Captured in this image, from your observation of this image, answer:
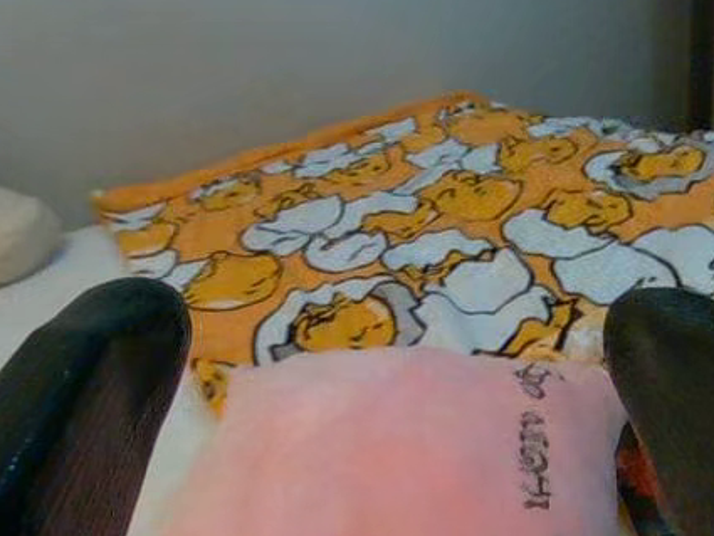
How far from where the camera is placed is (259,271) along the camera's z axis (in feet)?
2.743

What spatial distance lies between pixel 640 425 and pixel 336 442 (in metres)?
0.227

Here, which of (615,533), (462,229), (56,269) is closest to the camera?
(615,533)

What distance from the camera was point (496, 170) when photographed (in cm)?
98.7

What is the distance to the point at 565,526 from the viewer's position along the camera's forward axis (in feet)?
0.924

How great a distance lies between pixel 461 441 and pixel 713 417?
237mm

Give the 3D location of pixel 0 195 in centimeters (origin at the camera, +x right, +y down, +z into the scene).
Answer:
(-52.5, -10.6, 99.2)

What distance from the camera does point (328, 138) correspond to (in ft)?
4.165

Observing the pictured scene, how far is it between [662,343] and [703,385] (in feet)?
0.033

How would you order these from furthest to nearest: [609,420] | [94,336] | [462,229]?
[462,229]
[609,420]
[94,336]

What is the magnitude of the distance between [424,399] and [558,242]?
0.472 m

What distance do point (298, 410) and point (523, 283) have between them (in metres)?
0.407

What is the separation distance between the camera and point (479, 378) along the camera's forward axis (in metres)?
0.351

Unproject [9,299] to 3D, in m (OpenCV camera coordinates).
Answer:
(-0.479, 0.044, 0.931)

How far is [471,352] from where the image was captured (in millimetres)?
600

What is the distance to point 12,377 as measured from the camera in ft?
0.231

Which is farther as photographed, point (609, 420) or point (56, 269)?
point (56, 269)

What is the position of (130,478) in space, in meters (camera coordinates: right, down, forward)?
(-0.028, 0.026, 0.085)

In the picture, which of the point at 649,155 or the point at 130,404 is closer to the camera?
the point at 130,404

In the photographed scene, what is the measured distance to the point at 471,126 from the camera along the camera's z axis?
1200mm

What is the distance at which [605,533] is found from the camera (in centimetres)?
29.9

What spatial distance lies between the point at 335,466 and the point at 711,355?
0.239m

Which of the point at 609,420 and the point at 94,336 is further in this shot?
the point at 609,420
